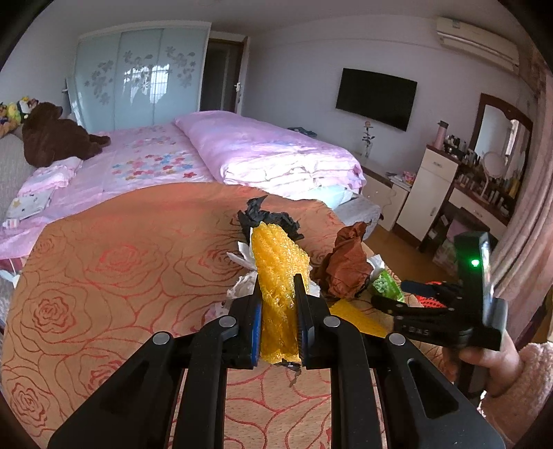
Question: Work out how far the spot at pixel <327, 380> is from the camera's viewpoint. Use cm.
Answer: 16.6 cm from the camera.

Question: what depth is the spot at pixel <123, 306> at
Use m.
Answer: 0.181 m.

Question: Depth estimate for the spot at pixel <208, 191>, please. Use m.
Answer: Estimated at 0.453 m.

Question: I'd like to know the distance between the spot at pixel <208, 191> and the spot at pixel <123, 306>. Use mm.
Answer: Roughly 322 mm in a straight line.

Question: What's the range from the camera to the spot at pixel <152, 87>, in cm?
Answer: 240.7 cm, roughly.

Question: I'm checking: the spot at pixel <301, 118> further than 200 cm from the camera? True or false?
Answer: true

